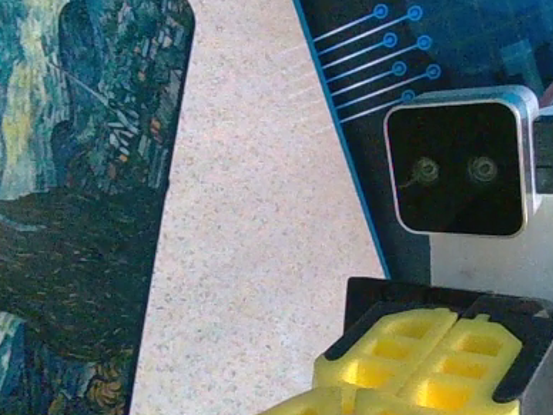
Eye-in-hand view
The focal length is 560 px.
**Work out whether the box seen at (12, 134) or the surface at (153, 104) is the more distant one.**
Of the box seen at (12, 134) and the surface at (153, 104), the one with the larger depth is the surface at (153, 104).

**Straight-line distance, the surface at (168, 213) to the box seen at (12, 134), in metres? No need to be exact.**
In the real scene, the surface at (168, 213) and the box seen at (12, 134) are separated by 0.19 m, point to point.

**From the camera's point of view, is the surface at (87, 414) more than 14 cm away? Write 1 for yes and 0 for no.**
1

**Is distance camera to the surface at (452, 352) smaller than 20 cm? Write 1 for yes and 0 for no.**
1

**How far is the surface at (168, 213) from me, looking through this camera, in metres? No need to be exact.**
From the lens, the surface at (168, 213) is about 0.39 m away.

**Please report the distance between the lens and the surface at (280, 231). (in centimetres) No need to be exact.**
The distance from the camera to the surface at (280, 231) is 51 cm.

